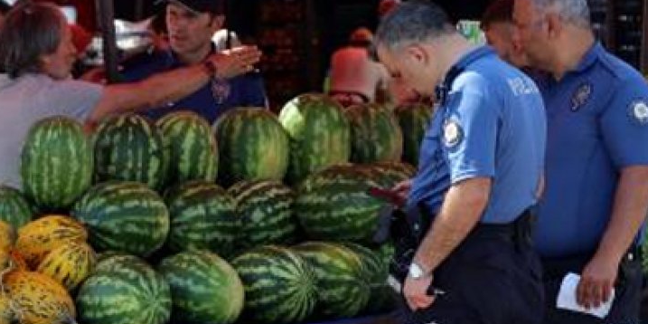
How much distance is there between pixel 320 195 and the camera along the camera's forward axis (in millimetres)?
6451

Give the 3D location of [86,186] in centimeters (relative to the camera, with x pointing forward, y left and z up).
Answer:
(617, 78, -8)

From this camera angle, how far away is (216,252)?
6187mm

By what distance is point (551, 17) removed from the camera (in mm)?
6076

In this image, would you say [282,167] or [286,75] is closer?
[282,167]

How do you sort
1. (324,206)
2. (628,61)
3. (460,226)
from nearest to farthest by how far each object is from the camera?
(460,226) < (324,206) < (628,61)

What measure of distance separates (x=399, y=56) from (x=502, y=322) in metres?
0.84

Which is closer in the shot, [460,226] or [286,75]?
[460,226]

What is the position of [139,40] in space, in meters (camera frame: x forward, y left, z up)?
(16.62, 1.63, 1.08)

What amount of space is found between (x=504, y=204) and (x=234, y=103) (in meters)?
2.60

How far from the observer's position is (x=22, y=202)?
6084 millimetres

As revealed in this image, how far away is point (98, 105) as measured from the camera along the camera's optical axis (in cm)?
664

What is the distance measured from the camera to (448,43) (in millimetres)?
5469

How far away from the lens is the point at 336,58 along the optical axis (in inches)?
581

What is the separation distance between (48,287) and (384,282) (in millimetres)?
1344

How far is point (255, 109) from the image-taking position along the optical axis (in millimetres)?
6728

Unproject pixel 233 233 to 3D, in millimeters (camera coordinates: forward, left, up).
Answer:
(6223, 300, -236)

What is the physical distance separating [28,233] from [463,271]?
136 cm

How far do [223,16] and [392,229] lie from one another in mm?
2704

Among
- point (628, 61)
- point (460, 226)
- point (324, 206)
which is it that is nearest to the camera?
point (460, 226)

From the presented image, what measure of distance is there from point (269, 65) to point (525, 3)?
40.1ft

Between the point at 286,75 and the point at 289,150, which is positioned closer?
the point at 289,150

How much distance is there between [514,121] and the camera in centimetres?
542
